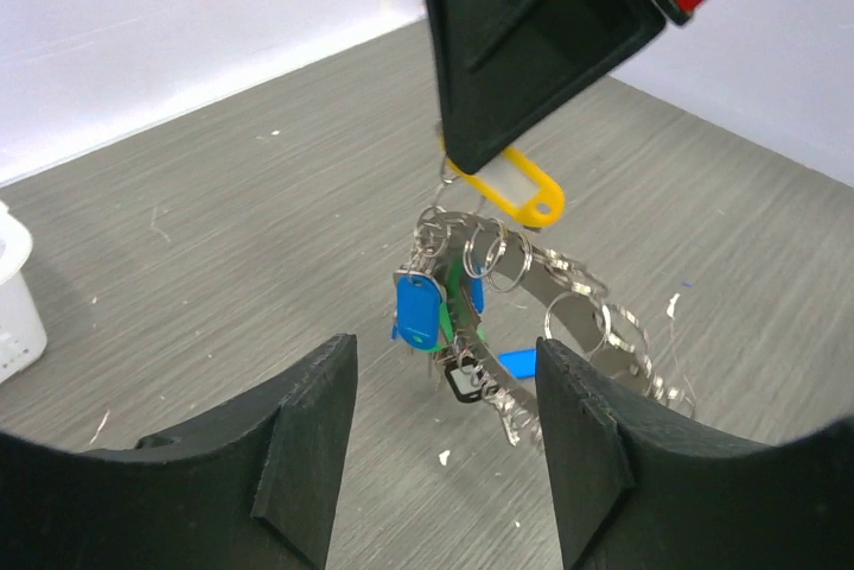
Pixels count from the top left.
L/R of the yellow tag near (511, 181) w.r.t. gripper: Right
the yellow tag near (511, 181) distance along gripper axis: 6 centimetres
